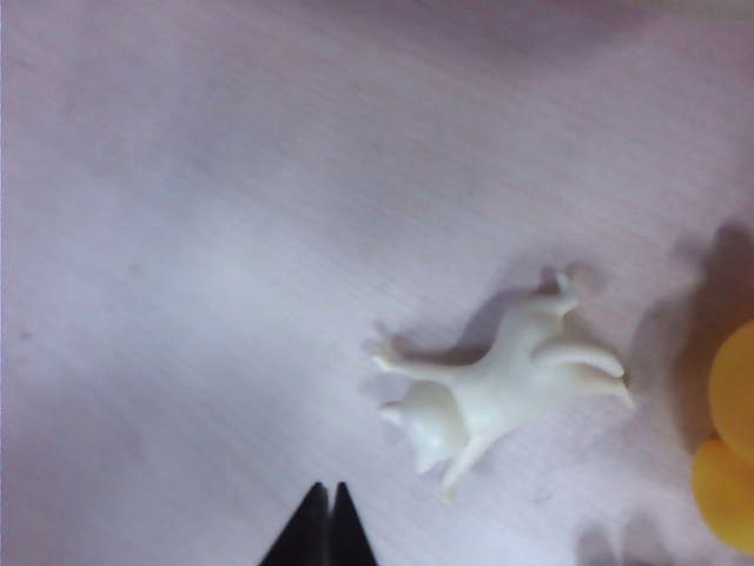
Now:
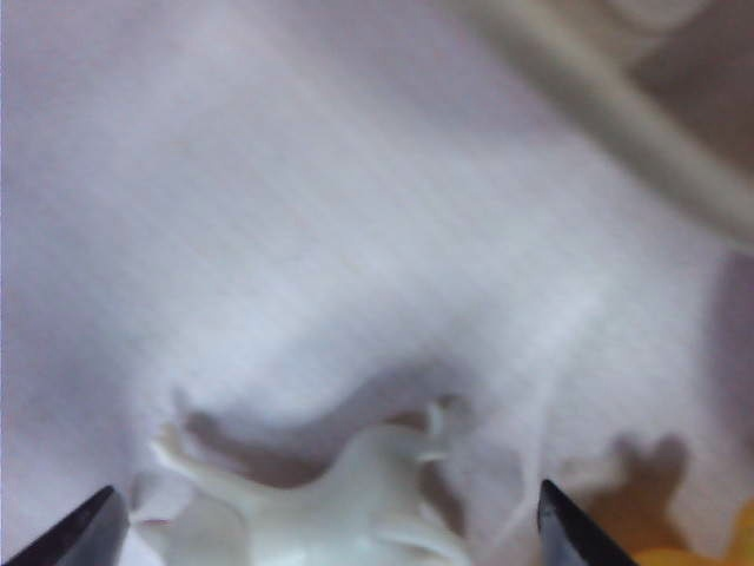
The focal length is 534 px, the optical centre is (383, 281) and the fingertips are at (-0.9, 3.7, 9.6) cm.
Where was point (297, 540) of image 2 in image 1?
[486, 388]
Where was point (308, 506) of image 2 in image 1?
[486, 364]
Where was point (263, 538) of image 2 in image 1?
[462, 393]
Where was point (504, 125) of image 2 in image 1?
[590, 38]
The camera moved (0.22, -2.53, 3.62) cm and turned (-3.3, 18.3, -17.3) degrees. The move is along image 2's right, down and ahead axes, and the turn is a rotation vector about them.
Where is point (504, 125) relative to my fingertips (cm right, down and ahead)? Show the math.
Same point in image 1: (590, 38)
Lens distortion: small
With the camera's turn undone = (590, 38) rotated by (3.3, -18.3, 17.3) degrees = (477, 67)
Shift in y = 67 − 125 = -58 px
Pixels from centre = 67 − 281 = -214 px
Depth = (focal length × move down − pixels from centre × move ahead) / shift = (534 × (-2.53) − (-214) × 3.62) / (-58) = (-1351.02 − (-774.68)) / (-58) = -576.34 / (-58) = 9.9 cm
Right of the camera = (x − centre x) × depth / focal length = (504 − 383) × 9.9 / 534 = 2.2 cm
Down from the camera = (y − centre y) × depth / focal length = (125 − 281) × 9.9 / 534 = -2.9 cm
Offset = (right, down, depth) − fingertips = (2.2, -2.9, 9.9) − (-0.9, 3.7, 9.6) = (3.1, -6.6, 0.3) cm
Between the fingers? no
